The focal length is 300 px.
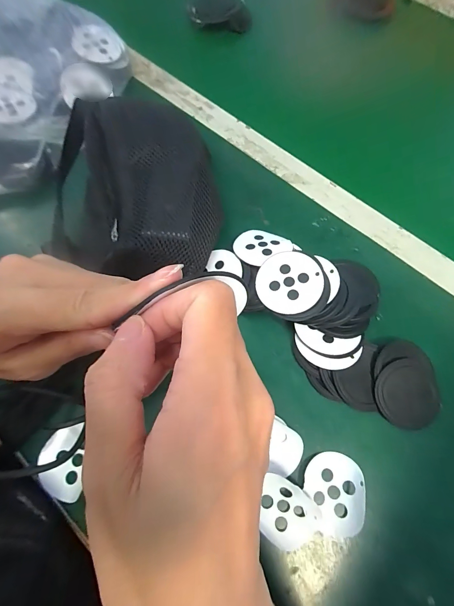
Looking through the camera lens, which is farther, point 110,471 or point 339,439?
point 339,439

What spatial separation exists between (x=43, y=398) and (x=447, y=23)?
2.515 ft

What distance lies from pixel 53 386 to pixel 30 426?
1.68 inches

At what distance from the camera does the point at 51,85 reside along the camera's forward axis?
0.300 m

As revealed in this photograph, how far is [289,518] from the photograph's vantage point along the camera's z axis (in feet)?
0.812

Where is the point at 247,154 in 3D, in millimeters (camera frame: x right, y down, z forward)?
(26, -189, 379)

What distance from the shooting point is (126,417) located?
89mm

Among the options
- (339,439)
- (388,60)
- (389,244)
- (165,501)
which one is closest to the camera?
(165,501)

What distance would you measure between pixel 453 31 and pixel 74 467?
0.790 metres

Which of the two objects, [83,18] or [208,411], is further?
[83,18]

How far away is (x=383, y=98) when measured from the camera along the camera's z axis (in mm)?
588

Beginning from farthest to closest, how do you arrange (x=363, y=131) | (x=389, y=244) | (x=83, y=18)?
(x=363, y=131)
(x=83, y=18)
(x=389, y=244)

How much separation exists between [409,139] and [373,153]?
7.2 centimetres

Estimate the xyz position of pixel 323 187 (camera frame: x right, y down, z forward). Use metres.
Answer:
(0.116, -0.139, 0.361)

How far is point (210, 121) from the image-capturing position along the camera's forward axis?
1.297 ft

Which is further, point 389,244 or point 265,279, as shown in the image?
point 389,244

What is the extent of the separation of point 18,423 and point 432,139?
829 millimetres

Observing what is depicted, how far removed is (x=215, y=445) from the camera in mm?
84

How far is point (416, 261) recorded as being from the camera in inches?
12.88

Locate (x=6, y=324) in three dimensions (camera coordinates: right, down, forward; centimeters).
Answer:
(-8.6, 0.8, 11.7)

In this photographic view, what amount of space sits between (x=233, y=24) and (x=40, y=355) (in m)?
0.559

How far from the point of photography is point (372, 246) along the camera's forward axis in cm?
33.4

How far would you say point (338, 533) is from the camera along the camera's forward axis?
0.241 metres
